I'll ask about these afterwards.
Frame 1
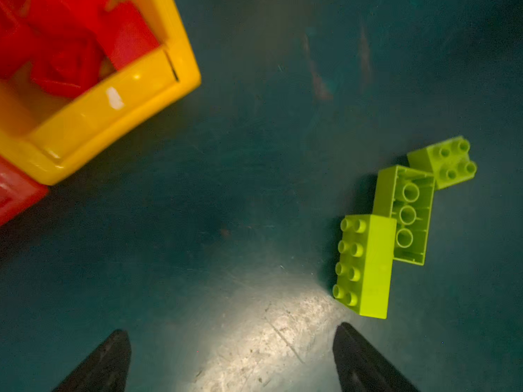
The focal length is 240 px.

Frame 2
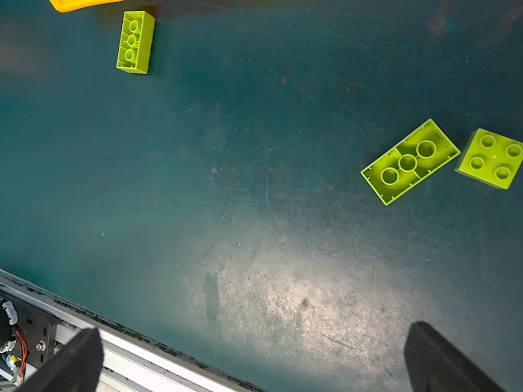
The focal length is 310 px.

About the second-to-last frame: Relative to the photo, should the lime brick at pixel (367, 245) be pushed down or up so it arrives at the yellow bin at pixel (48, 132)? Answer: Up
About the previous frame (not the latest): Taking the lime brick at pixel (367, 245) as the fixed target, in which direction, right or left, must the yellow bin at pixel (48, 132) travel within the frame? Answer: Right
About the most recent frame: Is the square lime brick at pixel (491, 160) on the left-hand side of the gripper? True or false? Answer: False
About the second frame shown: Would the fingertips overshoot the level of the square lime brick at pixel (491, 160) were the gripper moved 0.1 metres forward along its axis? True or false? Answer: False
